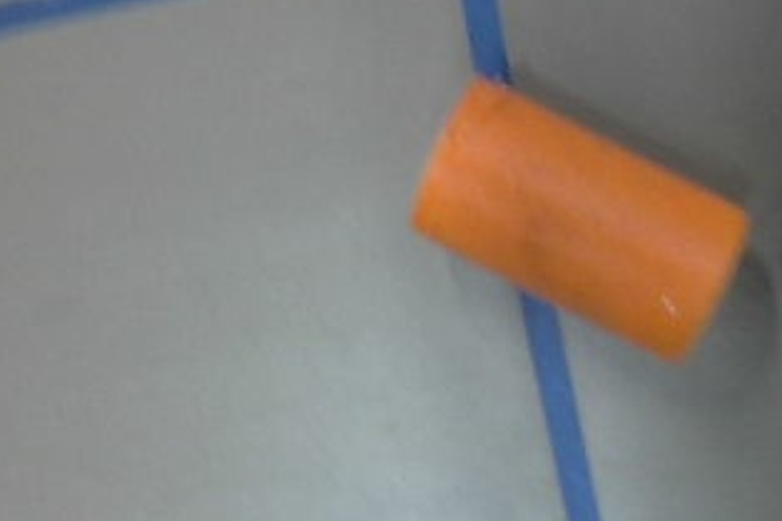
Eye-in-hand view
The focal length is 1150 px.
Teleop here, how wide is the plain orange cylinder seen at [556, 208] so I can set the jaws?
4 cm

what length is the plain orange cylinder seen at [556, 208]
8 cm

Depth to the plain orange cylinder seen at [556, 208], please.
30 cm

